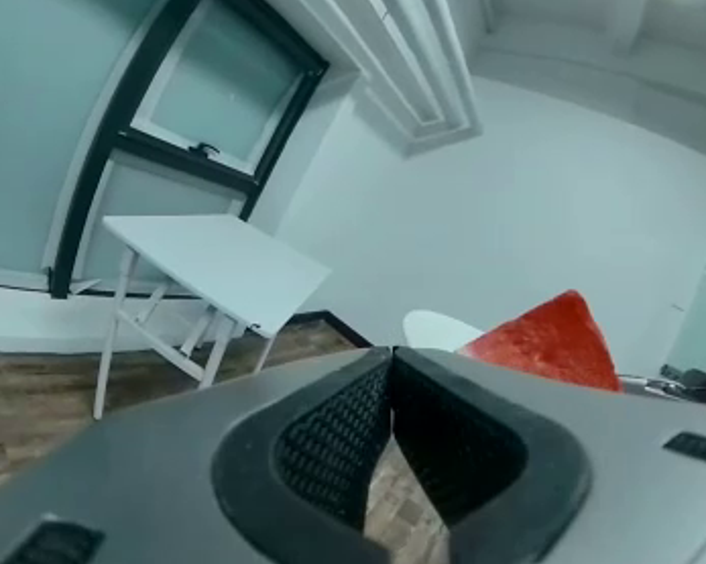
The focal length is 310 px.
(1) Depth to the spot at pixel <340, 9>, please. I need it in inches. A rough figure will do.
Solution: 44in
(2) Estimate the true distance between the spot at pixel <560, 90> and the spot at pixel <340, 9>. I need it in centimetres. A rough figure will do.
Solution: 178cm
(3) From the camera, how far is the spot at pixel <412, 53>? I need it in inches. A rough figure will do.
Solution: 58in
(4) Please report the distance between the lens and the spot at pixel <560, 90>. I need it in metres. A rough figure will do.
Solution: 1.70m
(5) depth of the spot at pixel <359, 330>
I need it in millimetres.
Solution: 2543mm
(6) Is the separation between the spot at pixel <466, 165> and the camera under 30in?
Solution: no
